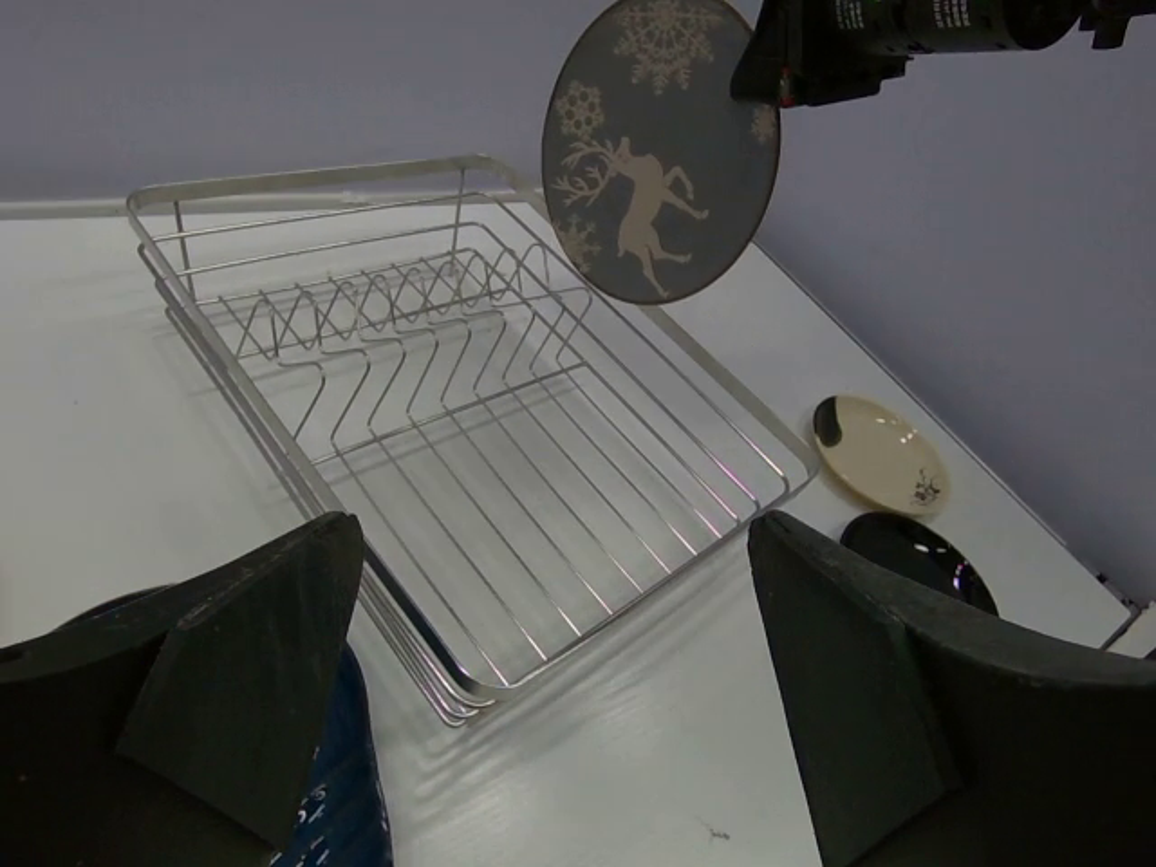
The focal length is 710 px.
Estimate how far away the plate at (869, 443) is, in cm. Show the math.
Actual size ≈ 15.3 cm
Edges: (821, 403), (939, 508)
Size in the image = √((939 - 821)² + (508 - 403)²) = 158 px
Distance = focal length × actual size / size in the image = 710 × 15.3 / 158 = 68.8 cm
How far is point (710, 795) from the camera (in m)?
0.426
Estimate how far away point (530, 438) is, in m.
0.572
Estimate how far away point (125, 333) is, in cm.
51.0
